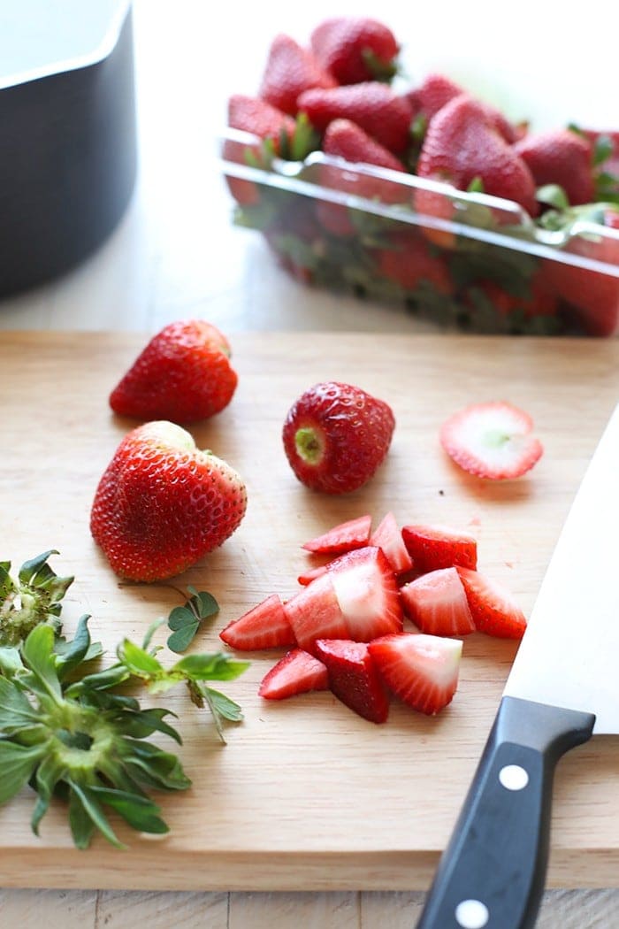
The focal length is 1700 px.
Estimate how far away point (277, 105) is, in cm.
62.5
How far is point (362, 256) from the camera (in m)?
0.61
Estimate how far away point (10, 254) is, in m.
0.58
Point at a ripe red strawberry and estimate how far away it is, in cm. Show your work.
Position in the image: (164, 502)
Endpoints: (112, 568), (205, 452)
Size in the image = √((205 − 112)² + (568 − 452)²) = 149 px
Physical size ≈ 4.2 cm
Distance = focal length × physical size / size in the image = 1700 × 4.2 / 149 = 47.9 cm
